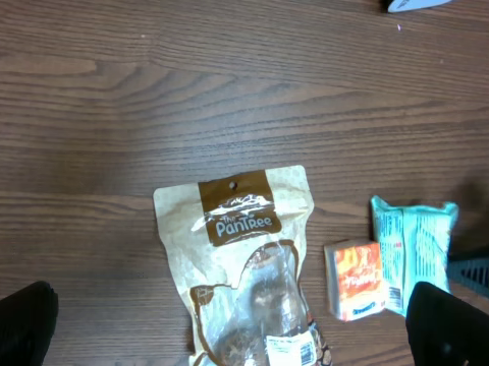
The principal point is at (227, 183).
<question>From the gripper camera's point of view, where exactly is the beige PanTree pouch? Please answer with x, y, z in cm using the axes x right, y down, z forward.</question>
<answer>(0.4, 3.3, 30.7)</answer>
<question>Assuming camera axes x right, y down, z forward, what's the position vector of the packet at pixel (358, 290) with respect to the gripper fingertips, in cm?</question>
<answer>(13.4, 7.4, 23.8)</answer>
